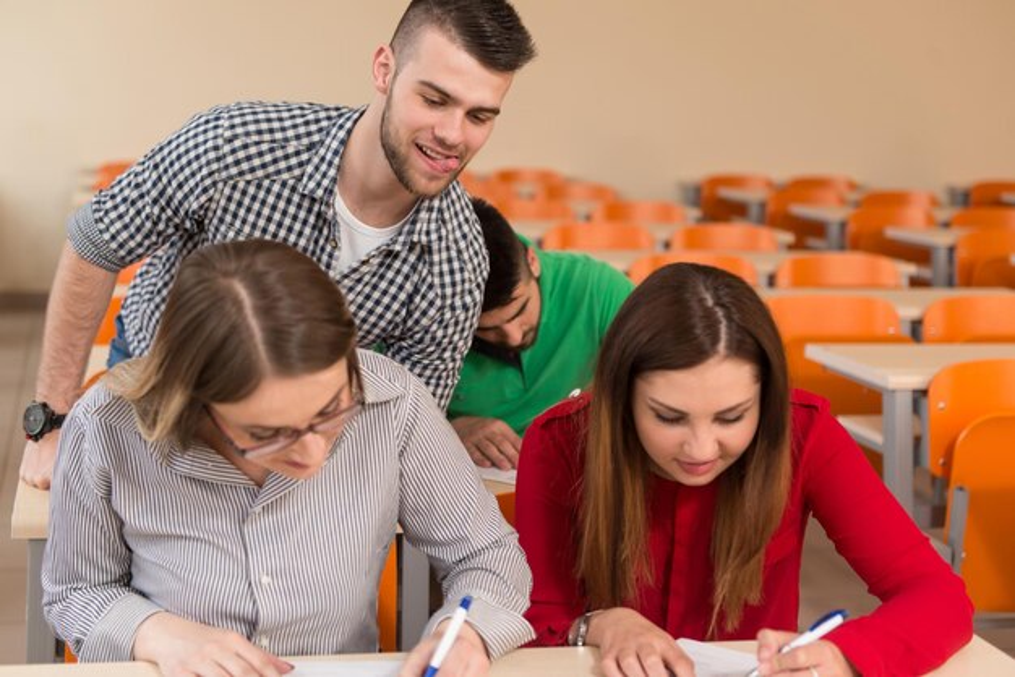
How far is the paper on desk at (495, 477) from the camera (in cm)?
263.5
